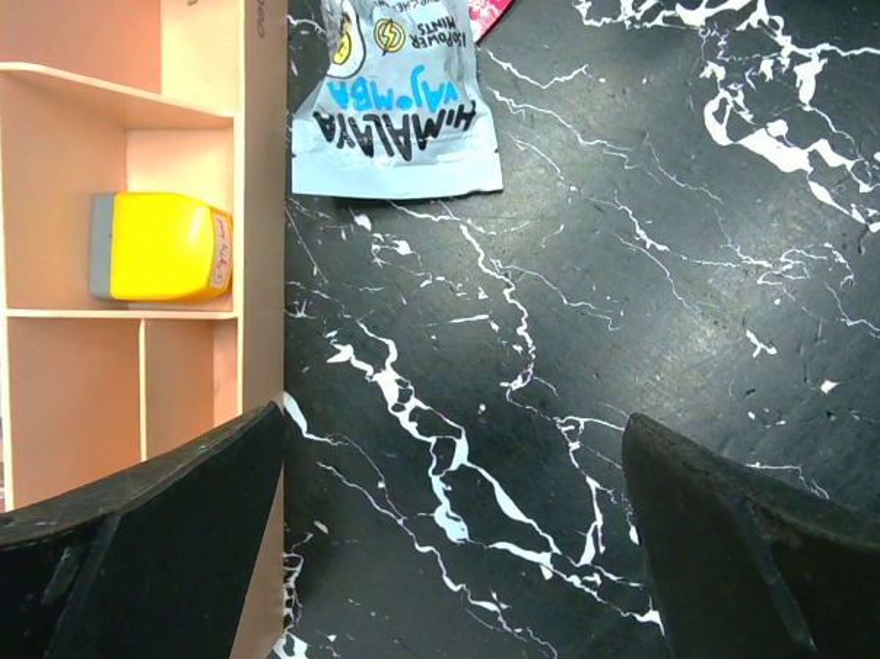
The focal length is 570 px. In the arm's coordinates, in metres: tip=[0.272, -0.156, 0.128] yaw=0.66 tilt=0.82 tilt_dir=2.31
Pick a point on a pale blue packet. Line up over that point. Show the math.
Pale blue packet: pixel (394, 124)
Going straight down, the gripper lands at: (474, 381)
Error right in the picture ≈ -0.034 m
Error up in the picture ≈ 0.111 m
Picture right, in the arm's axes = (cos(yaw), sin(yaw)) = (cos(0.66), sin(0.66)) = (0.790, 0.613)
Picture up, in the arm's axes = (-sin(yaw), cos(yaw)) = (-0.613, 0.790)
Move = error right × picture right + error up × picture up = -0.034 × (0.790, 0.613) + 0.111 × (-0.613, 0.790) = (-0.095, 0.067) m
New position = tip + move = (0.272, -0.156) + (-0.095, 0.067) = (0.177, -0.089) m
Distance to move = √((-0.095)² + 0.067²) = 0.116 m
Lined up already (within 0.02 m)? 0.116 ≥ 0.02, so no
